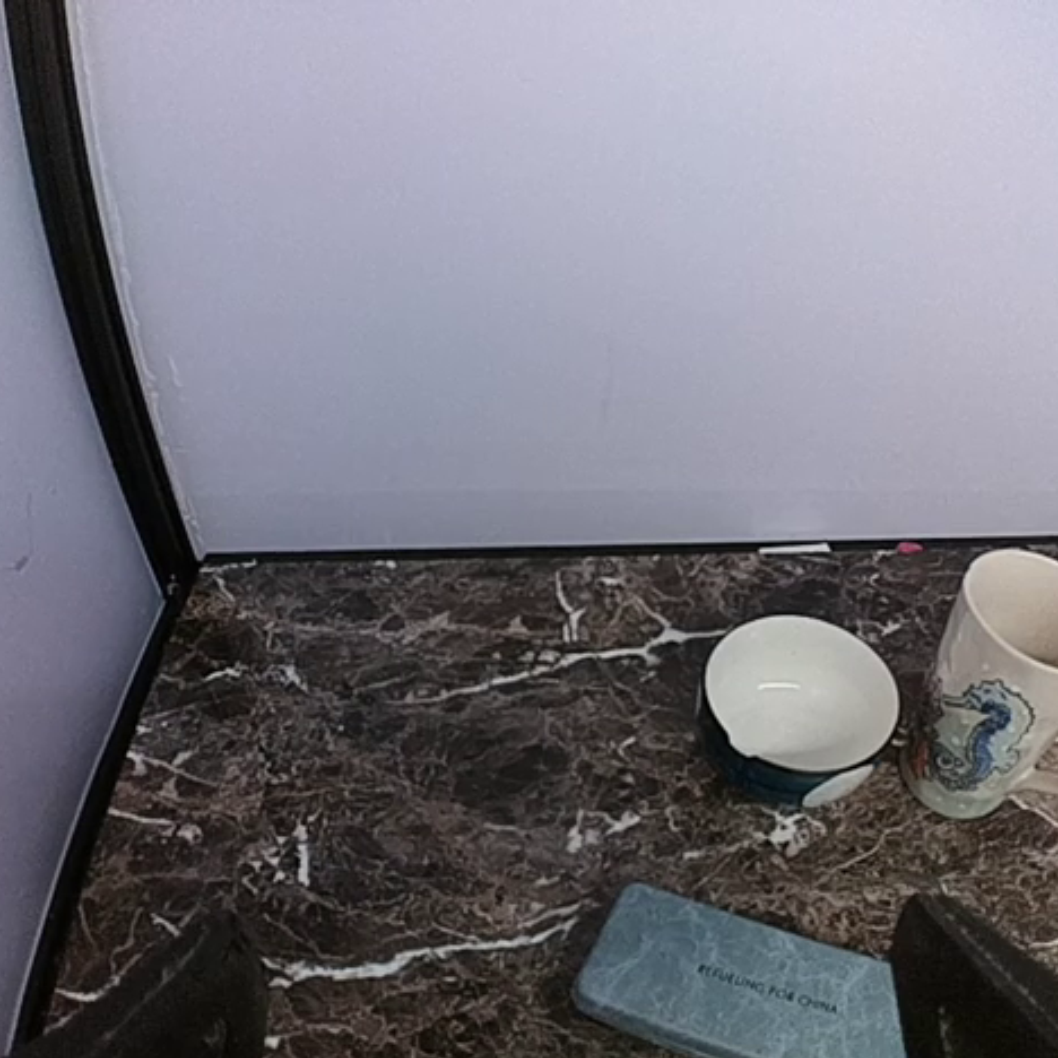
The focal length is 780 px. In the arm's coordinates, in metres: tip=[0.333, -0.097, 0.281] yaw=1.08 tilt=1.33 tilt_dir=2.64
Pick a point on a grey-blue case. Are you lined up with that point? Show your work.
Grey-blue case: pixel (753, 989)
Spot straight below the gripper: below the image
Offset right in the image ≈ 0.086 m
Offset up in the image ≈ 0.077 m
Image right, in the arm's axes = (cos(yaw), sin(yaw)) = (cos(1.08), sin(1.08)) = (0.471, 0.882)
Image up, in the arm's axes = (-sin(yaw), cos(yaw)) = (-0.882, 0.471)
Move = offset right × image right + offset up × image up = 0.086 × (0.471, 0.882) + 0.077 × (-0.882, 0.471) = (-0.027, 0.112) m
Goal = tip + move = (0.333, -0.097) + (-0.027, 0.112) = (0.306, 0.015) m
Length of the move = √((-0.027)² + 0.112²) = 0.115 m
Lined up (within 0.02 m)? 0.115 ≥ 0.02, so no
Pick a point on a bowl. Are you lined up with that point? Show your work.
Bowl: pixel (799, 704)
Spot straight below the gripper: below the image
Offset right in the image ≈ 0.135 m
Offset up in the image ≈ 0.238 m
Image right, in the arm's axes = (cos(yaw), sin(yaw)) = (cos(1.08), sin(1.08)) = (0.471, 0.882)
Image up, in the arm's axes = (-sin(yaw), cos(yaw)) = (-0.882, 0.471)
Move = offset right × image right + offset up × image up = 0.135 × (0.471, 0.882) + 0.238 × (-0.882, 0.471) = (-0.146, 0.231) m
Goal = tip + move = (0.333, -0.097) + (-0.146, 0.231) = (0.187, 0.134) m
Length of the move = √((-0.146)² + 0.231²) = 0.273 m
Lined up (within 0.02 m)? 0.273 ≥ 0.02, so no
